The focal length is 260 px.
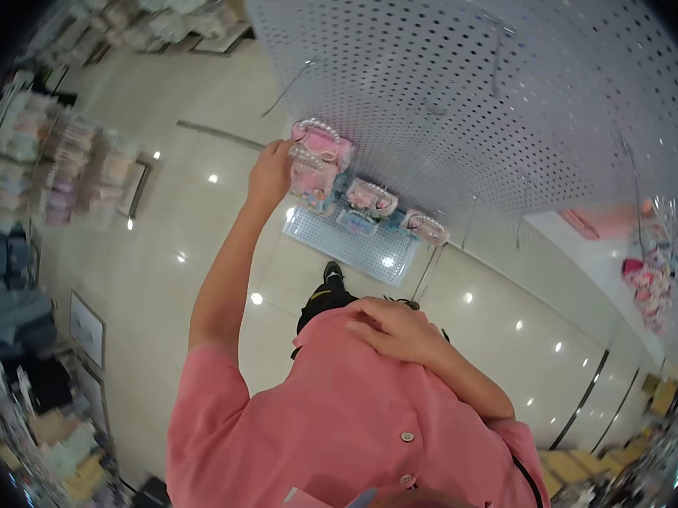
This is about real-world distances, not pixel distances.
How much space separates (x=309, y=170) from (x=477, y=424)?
0.557 meters

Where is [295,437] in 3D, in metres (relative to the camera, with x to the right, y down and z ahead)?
(-0.038, 0.153, 0.176)

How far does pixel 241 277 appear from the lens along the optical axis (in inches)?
14.61

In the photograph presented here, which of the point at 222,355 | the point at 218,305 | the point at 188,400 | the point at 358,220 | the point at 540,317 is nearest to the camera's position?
the point at 188,400

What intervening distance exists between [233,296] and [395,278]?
3.094ft

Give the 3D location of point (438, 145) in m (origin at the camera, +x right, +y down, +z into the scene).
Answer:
(0.178, -0.200, 0.417)

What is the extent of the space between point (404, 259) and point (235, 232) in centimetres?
92.2

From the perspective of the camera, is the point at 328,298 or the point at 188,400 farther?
the point at 328,298

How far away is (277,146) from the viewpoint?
1.430 ft

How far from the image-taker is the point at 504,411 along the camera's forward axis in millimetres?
288

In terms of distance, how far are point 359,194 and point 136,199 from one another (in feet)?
5.529

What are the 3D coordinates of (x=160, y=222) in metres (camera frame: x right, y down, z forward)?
(-1.337, -0.259, 1.605)

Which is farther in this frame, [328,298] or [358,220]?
[358,220]

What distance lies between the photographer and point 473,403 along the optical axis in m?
0.289

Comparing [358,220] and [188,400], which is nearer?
[188,400]

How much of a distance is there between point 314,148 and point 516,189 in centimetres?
43.9

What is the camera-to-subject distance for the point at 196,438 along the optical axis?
0.541 ft

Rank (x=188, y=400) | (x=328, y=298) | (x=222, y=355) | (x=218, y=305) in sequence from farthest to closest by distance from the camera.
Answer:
(x=328, y=298) → (x=218, y=305) → (x=222, y=355) → (x=188, y=400)

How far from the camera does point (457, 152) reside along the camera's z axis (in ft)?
1.329

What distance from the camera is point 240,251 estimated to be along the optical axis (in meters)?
0.368

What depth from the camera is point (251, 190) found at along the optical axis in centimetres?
41.8

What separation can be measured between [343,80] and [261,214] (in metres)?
0.256

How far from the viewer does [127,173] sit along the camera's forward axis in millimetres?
1074
